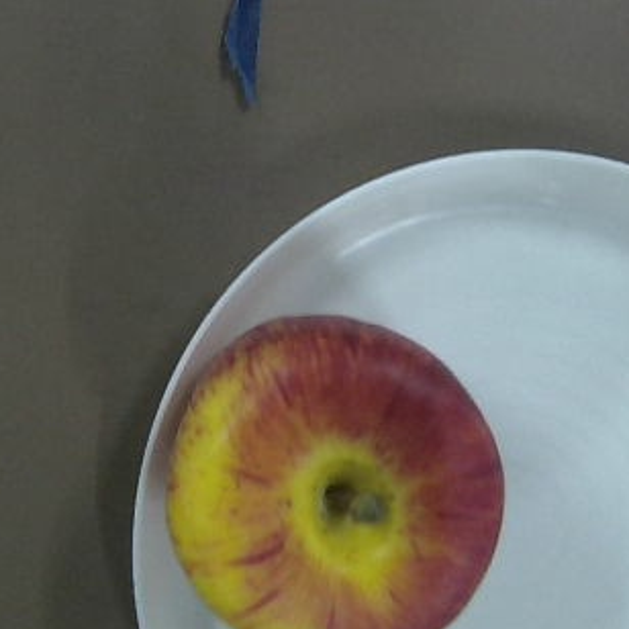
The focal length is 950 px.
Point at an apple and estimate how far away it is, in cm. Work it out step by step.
Pixel: (335, 487)
Edges: (168, 490), (503, 490)
Apparent size = 503 - 168 = 335 px
True size ≈ 6.8 cm
Depth = focal length × true size / apparent size = 950 × 6.8 / 335 = 19.3 cm
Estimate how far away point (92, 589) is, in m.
0.242
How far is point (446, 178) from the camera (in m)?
0.233
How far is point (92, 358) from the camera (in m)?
0.244
